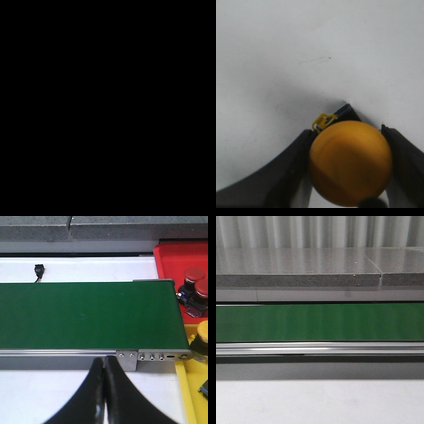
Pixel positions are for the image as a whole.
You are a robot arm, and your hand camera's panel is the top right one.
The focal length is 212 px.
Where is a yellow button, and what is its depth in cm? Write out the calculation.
Location: (350, 162)
Opposite edges: (308, 163), (392, 163)
Size in the image = 392 - 308 = 84 px
Actual size ≈ 3.8 cm
Depth = focal length × actual size / size in the image = 212 × 3.8 / 84 = 9.6 cm
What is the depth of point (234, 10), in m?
0.157
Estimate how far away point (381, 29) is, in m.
0.174
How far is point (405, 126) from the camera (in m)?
0.178
